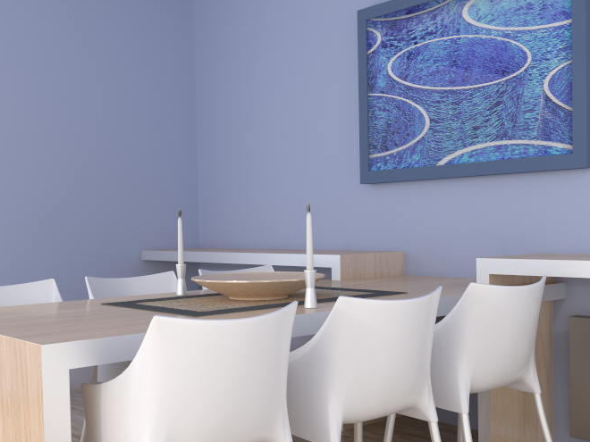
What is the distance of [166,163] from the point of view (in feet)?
17.3

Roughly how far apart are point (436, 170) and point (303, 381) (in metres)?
1.81

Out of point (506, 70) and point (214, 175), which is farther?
point (214, 175)

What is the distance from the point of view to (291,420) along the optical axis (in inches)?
91.3

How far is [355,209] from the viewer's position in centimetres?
432

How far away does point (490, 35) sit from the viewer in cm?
359

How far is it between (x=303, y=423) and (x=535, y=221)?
1.70 metres

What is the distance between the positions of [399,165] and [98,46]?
2146mm

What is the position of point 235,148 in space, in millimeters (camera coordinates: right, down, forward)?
(-383, -464, 5106)

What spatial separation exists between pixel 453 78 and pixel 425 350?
1.75 metres

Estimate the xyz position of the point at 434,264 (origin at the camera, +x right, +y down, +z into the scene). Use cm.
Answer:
(68, 22, 392)

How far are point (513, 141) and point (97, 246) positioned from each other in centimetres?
264

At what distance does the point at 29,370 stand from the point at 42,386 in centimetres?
8

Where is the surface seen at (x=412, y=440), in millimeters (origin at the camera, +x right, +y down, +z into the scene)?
(531, 994, 3572)

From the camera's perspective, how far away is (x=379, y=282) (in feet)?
11.8

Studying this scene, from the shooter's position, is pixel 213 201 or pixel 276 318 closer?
pixel 276 318

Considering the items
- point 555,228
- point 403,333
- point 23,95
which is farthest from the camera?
point 23,95

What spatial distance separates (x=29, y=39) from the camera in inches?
183

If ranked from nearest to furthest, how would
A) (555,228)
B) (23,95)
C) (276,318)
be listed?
(276,318), (555,228), (23,95)

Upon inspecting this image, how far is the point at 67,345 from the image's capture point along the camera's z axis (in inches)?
74.5

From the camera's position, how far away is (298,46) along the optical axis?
4646 millimetres

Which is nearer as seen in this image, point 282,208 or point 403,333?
point 403,333

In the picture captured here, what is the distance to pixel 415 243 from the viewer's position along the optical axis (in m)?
4.01
